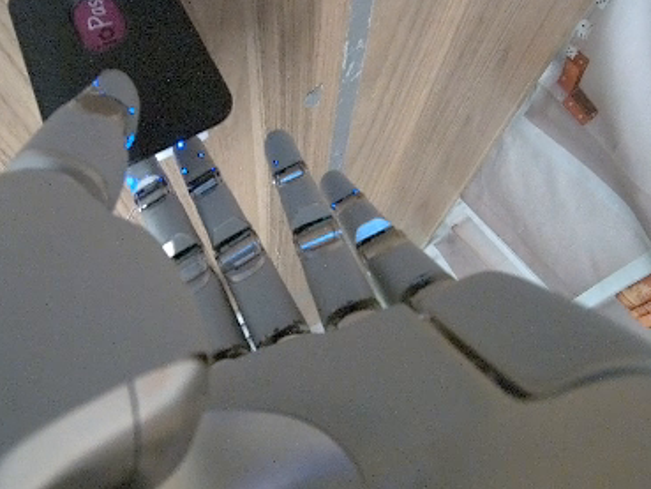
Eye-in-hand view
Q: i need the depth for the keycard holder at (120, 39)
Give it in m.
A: 0.134
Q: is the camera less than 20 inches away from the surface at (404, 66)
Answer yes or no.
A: yes
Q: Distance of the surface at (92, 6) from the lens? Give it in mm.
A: 137
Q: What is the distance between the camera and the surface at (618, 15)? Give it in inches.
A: 16.4
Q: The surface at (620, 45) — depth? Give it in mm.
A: 426
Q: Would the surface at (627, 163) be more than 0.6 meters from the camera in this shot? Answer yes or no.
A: no
